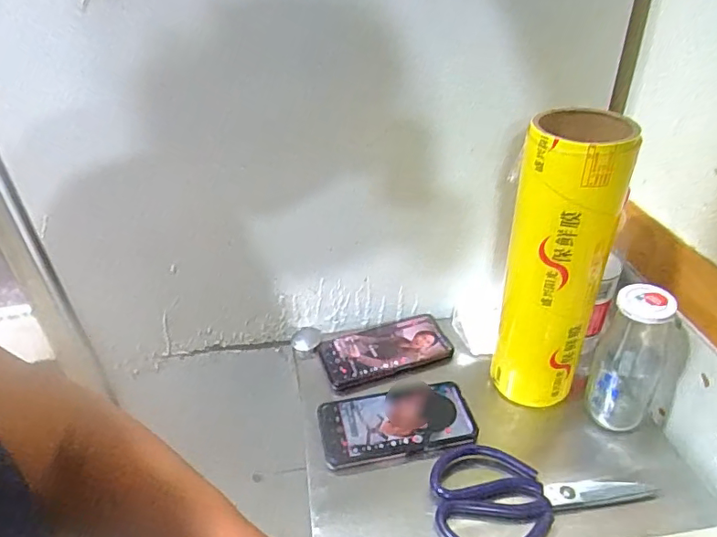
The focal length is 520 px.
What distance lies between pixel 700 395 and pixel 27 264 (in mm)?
717

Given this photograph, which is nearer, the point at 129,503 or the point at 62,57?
the point at 129,503

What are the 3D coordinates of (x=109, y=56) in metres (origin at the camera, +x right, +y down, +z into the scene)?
(-0.226, -0.192, 0.469)

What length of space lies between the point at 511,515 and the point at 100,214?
517 mm

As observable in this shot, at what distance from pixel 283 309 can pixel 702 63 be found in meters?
0.522

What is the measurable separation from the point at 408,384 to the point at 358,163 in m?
0.263

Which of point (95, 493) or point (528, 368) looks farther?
point (528, 368)

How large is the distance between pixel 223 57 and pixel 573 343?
1.458 feet

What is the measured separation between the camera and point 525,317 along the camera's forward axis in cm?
52.5

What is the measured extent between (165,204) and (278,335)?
0.229 meters

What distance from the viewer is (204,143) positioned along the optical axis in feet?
1.725

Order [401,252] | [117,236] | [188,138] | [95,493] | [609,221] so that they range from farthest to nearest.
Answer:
1. [401,252]
2. [117,236]
3. [188,138]
4. [609,221]
5. [95,493]

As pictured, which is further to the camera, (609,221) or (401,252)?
(401,252)

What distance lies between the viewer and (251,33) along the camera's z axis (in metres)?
0.476

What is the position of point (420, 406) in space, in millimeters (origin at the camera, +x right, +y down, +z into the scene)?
(69, 155, 580)

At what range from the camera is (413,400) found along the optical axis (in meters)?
0.590

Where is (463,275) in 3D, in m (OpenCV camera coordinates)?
(0.136, 0.009, 0.672)

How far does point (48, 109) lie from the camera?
1.599 ft

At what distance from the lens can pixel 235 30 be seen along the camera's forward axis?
47.4cm

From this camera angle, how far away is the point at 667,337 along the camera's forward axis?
20.57 inches

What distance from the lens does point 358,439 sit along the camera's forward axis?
547 mm

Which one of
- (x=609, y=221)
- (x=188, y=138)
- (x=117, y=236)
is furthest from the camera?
(x=117, y=236)

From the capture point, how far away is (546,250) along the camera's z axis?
0.463 metres
